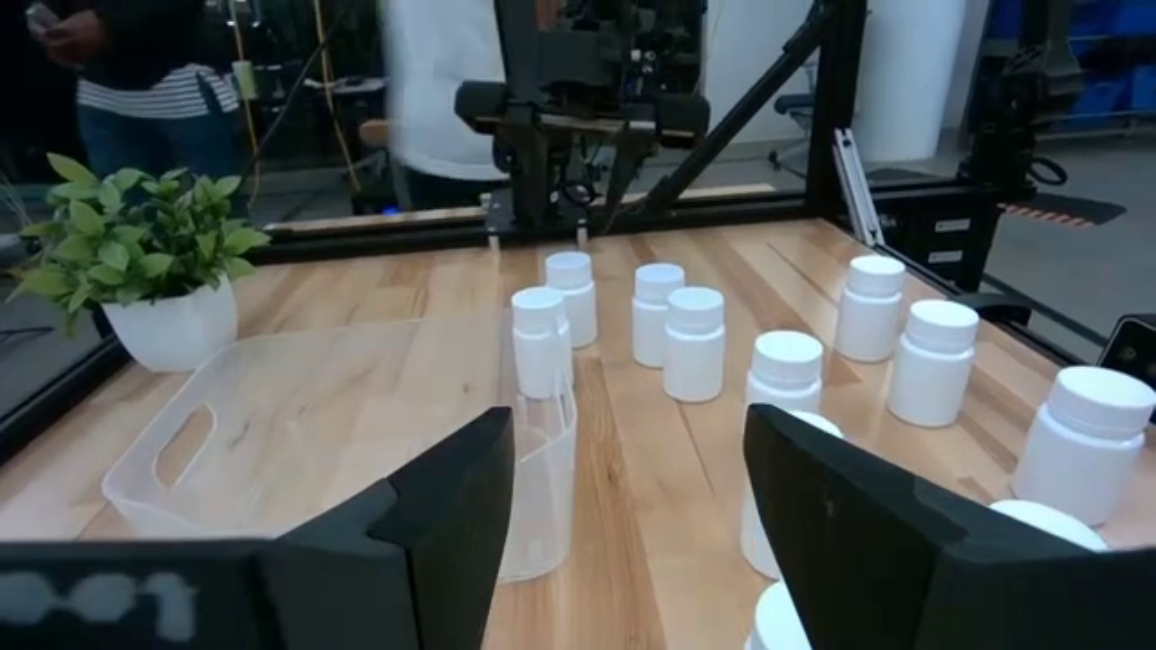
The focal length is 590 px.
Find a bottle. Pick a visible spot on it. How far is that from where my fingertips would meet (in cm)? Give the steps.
Where the fingertips would meet: pixel (636, 432), depth ≈ 11.0 cm
Bottle: pixel (936, 342), depth ≈ 33.5 cm
Ahead = object depth - fingertip depth = 33.5 - 11.0 = 22.5 cm
Right of the fingertips ≈ 19.4 cm
Down from the fingertips ≈ -1.2 cm
Straight-line distance = √(ahead² + right² + down²) = √(22.5² + 19.4² + (-1.2)²) = 29.7 cm
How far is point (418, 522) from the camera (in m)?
0.06
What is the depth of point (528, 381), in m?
0.41
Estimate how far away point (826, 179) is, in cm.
72.5
